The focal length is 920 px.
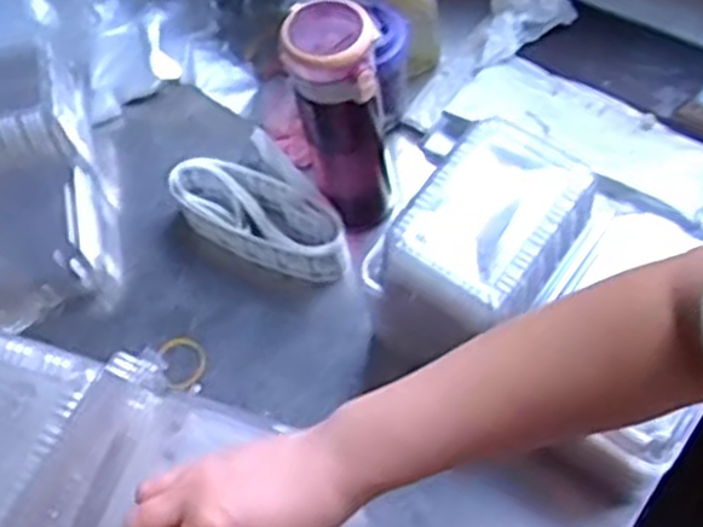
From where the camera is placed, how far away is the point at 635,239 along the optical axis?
736 mm

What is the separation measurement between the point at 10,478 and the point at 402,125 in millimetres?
520

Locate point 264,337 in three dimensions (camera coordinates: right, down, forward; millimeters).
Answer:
(-75, 64, 808)

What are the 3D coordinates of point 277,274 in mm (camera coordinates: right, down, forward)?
(-67, 10, 847)

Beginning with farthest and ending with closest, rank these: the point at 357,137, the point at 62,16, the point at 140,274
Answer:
1. the point at 62,16
2. the point at 140,274
3. the point at 357,137

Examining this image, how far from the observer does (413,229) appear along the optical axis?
2.168ft

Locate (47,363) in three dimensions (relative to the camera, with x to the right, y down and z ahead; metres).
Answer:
(-0.179, 0.059, 0.556)

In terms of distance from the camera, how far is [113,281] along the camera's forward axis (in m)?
0.87

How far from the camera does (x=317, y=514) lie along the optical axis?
0.49 meters

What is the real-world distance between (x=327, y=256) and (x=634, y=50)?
394mm

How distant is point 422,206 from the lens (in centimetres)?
66.9

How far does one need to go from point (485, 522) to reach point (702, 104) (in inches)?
17.41

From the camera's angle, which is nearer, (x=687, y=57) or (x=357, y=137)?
(x=357, y=137)

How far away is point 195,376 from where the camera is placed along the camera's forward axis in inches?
31.18

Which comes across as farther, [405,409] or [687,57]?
[687,57]

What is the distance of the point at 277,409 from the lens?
77.8 cm

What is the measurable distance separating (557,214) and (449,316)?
0.356 ft

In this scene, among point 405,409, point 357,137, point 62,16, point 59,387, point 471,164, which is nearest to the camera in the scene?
point 405,409

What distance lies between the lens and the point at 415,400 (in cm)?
48.3

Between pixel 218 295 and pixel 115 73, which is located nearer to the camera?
pixel 218 295

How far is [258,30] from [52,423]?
1.663 ft

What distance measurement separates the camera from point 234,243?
82.7 cm

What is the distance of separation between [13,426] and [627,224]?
474mm
